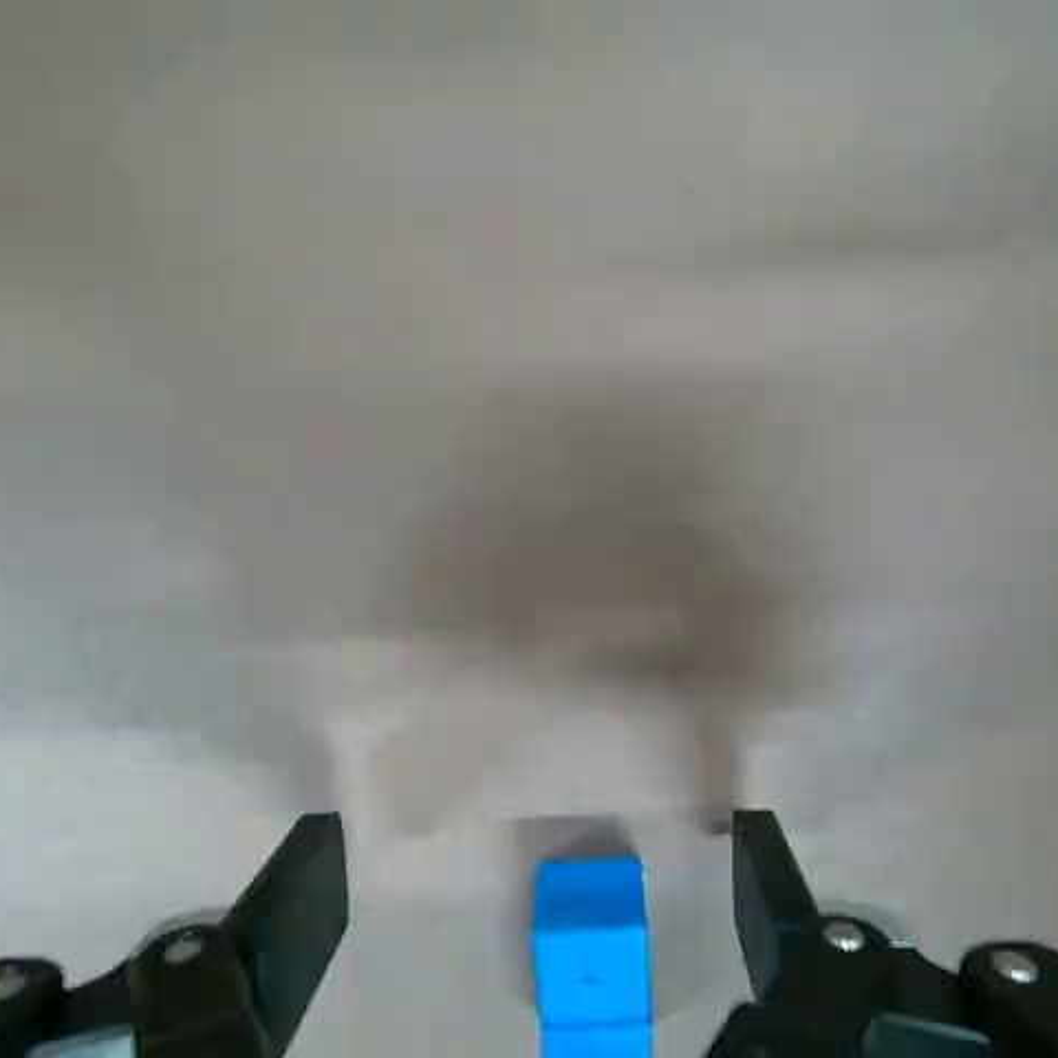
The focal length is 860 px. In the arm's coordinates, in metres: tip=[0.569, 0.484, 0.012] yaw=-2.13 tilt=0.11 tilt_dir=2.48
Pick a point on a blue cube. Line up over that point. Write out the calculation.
Blue cube: pixel (594, 948)
Spot straight below the gripper: (546, 817)
Offset right in the picture ~ 0.009 m
Offset up in the picture ~ -0.011 m
Picture right, in the arm's axes = (cos(yaw), sin(yaw)) = (cos(-2.13), sin(-2.13)) = (-0.531, -0.848)
Picture up, in the arm's axes = (-sin(yaw), cos(yaw)) = (0.848, -0.531)
Move = offset right * picture right + offset up * picture up = 0.009 * (-0.531, -0.848) + (-0.011) * (0.848, -0.531) = (-0.014, -0.002) m
Target = tip + move = (0.569, 0.484) + (-0.014, -0.002) = (0.555, 0.482) m
Length of the move = sqrt((-0.014)**2 + (-0.002)**2) = 0.014 m
Already lined up (within 0.02 m)? 0.014 < 0.02, so yes
